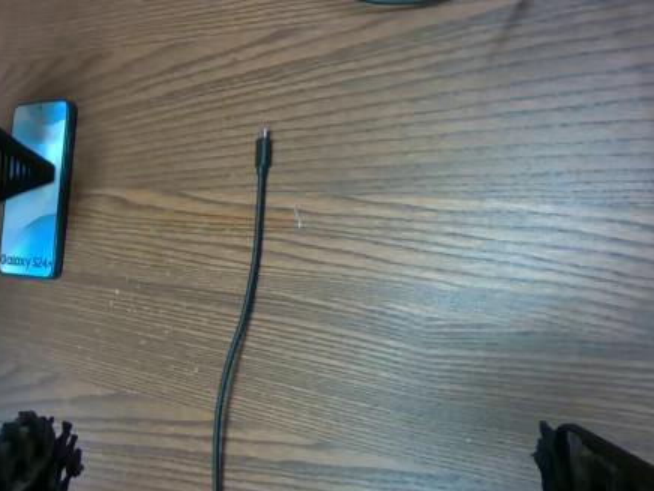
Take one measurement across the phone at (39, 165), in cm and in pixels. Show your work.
Actual size ≈ 15.5 cm
Edges: (29, 277), (46, 102)
Size in the image = √((46 − 29)² + (277 − 102)²) = 176 px
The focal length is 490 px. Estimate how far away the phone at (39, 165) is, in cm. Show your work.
Distance = focal length × actual size ÷ size in the image = 490 × 15.5 ÷ 176 = 43.2 cm
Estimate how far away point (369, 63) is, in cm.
32.0
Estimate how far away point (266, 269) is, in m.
0.343
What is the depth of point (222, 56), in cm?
36.8
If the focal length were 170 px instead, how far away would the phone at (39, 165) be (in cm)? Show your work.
Distance = focal length × actual size ÷ size in the image = 170 × 15.5 ÷ 176 = 15.0 cm
